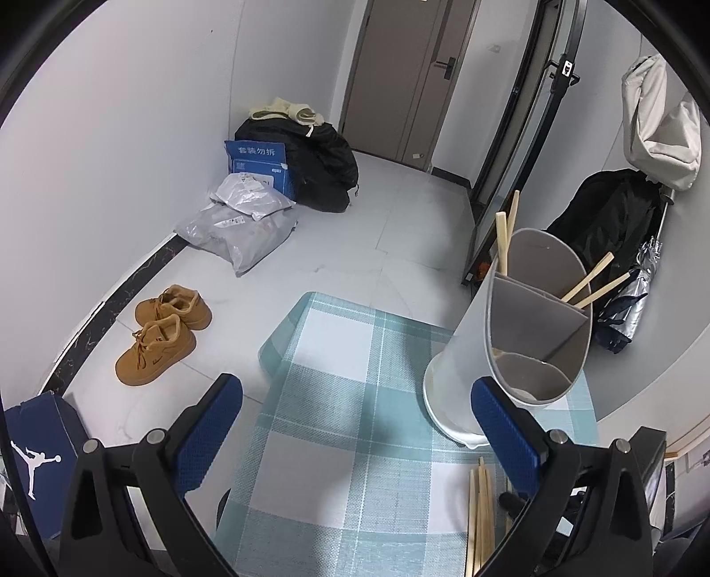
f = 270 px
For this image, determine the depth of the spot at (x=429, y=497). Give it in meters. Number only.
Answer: 0.189
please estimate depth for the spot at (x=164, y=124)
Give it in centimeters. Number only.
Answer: 57.7
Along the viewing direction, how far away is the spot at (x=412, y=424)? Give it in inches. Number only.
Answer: 9.4
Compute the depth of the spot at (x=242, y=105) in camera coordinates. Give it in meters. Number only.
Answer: 0.903
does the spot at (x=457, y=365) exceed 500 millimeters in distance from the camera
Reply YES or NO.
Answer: NO
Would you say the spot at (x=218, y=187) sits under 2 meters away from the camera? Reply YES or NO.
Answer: YES
